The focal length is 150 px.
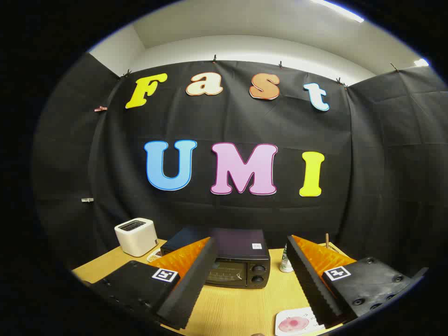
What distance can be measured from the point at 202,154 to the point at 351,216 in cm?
111.3

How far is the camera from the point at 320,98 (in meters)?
0.88

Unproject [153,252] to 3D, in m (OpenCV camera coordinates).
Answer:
(-0.373, 0.456, 0.585)

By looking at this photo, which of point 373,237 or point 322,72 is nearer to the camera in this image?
point 373,237

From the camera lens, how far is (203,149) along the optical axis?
845 millimetres

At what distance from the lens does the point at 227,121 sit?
0.85m

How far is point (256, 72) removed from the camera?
890 millimetres

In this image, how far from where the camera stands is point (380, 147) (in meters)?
0.61

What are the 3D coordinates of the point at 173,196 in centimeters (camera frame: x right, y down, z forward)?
(-29.6, 18.2, 83.5)

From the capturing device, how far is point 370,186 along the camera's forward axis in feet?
2.16

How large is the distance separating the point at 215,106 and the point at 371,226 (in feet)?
4.51

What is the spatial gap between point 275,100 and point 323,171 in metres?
0.62

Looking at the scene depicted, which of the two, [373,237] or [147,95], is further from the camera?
[147,95]

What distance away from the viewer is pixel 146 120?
868mm

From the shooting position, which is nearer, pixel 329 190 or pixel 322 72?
pixel 329 190

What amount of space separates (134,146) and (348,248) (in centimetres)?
169.8

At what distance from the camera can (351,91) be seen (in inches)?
33.35

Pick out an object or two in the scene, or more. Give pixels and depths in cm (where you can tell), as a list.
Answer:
- toaster oven [235,263]: 34.1 cm
- table [230,308]
